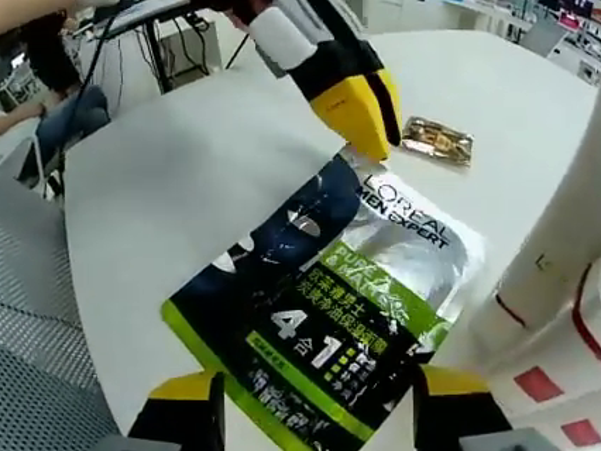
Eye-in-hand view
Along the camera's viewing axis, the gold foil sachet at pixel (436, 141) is 22.2cm out.
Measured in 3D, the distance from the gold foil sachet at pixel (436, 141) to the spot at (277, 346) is 20.1cm.
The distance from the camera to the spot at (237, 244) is 16.4cm.
